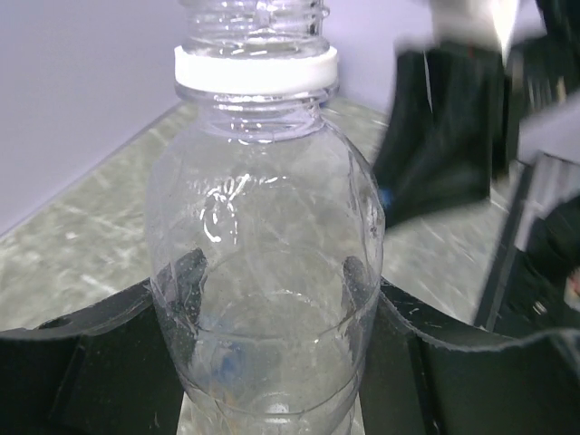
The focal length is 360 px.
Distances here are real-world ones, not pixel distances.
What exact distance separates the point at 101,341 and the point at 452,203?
0.772 feet

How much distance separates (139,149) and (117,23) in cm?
22.7

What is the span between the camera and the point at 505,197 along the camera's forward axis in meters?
0.655

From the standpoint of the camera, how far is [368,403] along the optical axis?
99mm

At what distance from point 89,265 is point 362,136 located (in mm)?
569

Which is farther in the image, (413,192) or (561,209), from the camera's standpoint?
(561,209)

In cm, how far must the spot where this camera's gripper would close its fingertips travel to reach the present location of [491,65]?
15.8

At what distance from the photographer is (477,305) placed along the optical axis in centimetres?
52.3

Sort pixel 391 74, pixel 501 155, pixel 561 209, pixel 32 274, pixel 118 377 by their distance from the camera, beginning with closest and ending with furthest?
pixel 118 377 → pixel 501 155 → pixel 561 209 → pixel 32 274 → pixel 391 74

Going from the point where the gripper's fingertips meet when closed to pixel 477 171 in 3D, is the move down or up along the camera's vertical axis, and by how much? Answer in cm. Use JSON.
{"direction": "up", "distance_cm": 4.9}

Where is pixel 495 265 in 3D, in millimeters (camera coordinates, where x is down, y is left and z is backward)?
(73, -332, -566)

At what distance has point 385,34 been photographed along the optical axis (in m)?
0.729

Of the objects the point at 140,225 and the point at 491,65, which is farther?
the point at 140,225

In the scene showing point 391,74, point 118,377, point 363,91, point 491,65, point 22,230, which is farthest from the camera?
point 363,91

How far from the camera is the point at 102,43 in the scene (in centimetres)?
60.4

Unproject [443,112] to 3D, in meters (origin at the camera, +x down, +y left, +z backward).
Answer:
(-0.066, -0.096, -0.218)

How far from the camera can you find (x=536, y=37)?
21.8cm

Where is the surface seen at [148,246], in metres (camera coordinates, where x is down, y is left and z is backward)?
(0.043, 0.231, -0.580)

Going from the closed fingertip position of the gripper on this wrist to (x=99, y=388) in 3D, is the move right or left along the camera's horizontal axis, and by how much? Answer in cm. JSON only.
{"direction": "left", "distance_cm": 3.0}

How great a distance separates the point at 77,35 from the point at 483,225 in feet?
2.445

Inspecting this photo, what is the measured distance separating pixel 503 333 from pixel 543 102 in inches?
15.40

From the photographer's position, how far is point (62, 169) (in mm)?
642

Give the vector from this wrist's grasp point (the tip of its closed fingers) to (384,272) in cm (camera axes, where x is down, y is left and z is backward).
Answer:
(6.5, -15.6, -40.5)

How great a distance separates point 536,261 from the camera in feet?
1.794

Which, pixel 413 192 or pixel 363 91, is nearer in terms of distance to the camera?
pixel 413 192

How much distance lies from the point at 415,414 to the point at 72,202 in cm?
70.6

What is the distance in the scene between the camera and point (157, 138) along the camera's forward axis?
742mm
